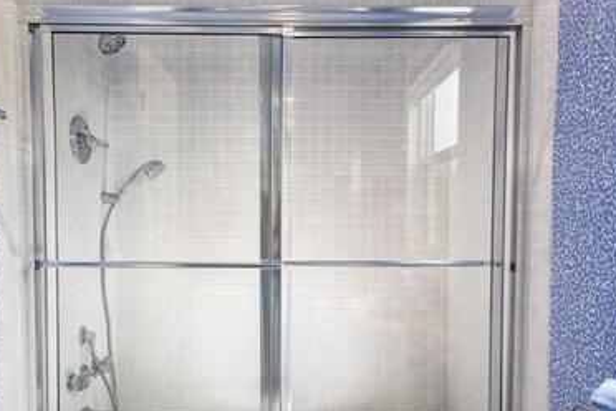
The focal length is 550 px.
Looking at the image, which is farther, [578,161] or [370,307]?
[370,307]

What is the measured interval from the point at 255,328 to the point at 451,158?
2.79 feet

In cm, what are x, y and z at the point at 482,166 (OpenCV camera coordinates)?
(56, -12, 179)

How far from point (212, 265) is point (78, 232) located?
44 cm

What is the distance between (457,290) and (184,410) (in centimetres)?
100

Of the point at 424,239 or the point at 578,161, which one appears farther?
the point at 424,239

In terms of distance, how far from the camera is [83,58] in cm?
178

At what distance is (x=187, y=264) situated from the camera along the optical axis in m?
1.80

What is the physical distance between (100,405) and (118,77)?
1.09 meters

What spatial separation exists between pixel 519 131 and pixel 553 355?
687mm

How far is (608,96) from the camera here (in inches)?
50.4

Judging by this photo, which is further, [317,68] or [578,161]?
[317,68]

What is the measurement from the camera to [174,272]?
1.82 meters

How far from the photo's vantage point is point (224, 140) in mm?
1797

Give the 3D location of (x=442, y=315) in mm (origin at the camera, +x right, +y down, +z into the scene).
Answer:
(447, 368, 1827)

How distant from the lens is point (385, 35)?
5.88 ft

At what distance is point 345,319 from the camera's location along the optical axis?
1837 millimetres

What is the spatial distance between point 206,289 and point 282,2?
4.84 feet

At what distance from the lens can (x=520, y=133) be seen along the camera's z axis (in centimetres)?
176

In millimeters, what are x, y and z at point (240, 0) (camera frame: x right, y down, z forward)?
(-316, -954, 2646)

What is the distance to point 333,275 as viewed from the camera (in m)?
1.81
